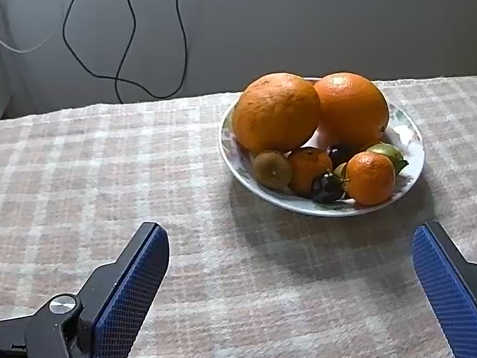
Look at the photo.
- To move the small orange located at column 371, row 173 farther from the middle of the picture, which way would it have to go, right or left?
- right
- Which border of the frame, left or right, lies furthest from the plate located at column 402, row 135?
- left
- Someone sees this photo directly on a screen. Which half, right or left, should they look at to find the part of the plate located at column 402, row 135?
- right
